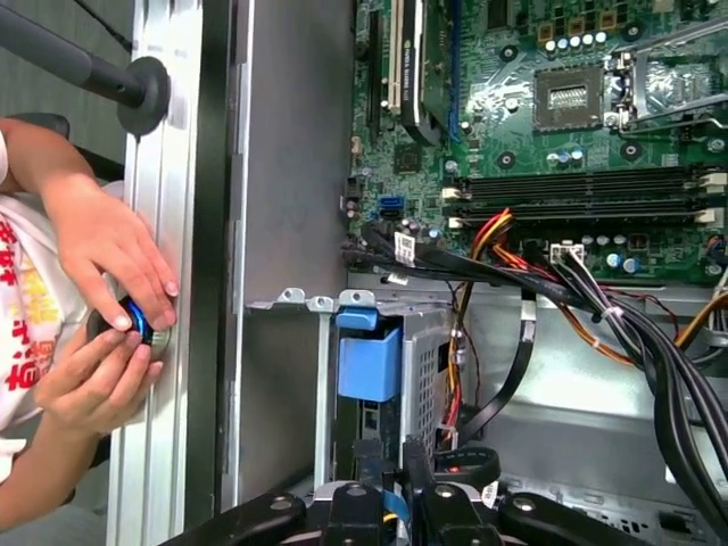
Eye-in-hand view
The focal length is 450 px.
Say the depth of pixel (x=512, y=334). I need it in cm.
32.0 cm

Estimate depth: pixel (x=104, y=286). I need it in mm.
405 mm

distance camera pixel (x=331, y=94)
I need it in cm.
33.1 cm

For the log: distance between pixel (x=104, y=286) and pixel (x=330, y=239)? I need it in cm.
22.4 cm

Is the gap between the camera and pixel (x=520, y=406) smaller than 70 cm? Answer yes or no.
Yes

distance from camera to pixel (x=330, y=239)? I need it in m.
0.334 m

